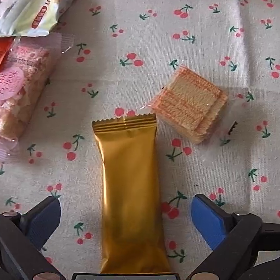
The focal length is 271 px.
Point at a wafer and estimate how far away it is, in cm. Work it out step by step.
Pixel: (189, 104)
Opposite edges: (165, 86), (216, 122)
Size in the image = sqrt((216 - 165)^2 + (122 - 86)^2) = 62 px
True size: about 3.8 cm
Depth = focal length * true size / size in the image = 271 * 3.8 / 62 = 16.6 cm
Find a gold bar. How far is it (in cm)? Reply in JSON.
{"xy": [129, 182], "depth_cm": 13.5}
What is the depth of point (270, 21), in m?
0.194
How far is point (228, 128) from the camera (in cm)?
16.8
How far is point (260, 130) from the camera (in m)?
0.166
